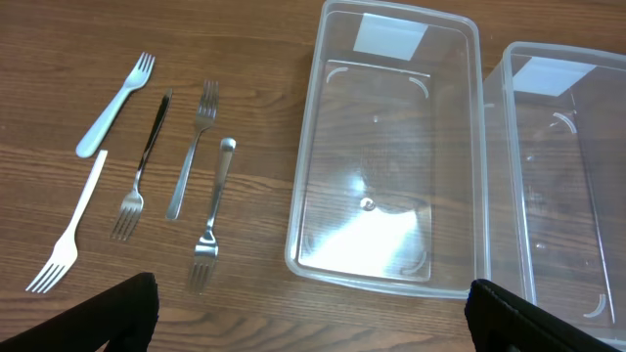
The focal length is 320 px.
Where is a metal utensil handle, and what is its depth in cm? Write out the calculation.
Location: (227, 146)
Edges: (215, 220), (229, 138)
Size in the image = sqrt((229 - 215)**2 + (220 - 138)**2) = 83 px
Physical size ~ 10.5 cm
Depth = focal length * physical size / size in the image = 320 * 10.5 / 83 = 40.5 cm
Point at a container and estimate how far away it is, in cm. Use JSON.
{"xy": [387, 229], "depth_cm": 38.6}
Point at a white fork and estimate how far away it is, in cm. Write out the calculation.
Location: (138, 77)
Edges: (81, 156), (152, 56)
Size in the image = sqrt((152 - 81)**2 + (156 - 56)**2) = 123 px
Physical size ~ 16.3 cm
Depth = focal length * physical size / size in the image = 320 * 16.3 / 123 = 42.4 cm
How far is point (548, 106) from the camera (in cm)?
45.5
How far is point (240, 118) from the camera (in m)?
0.42
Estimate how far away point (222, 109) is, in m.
0.42
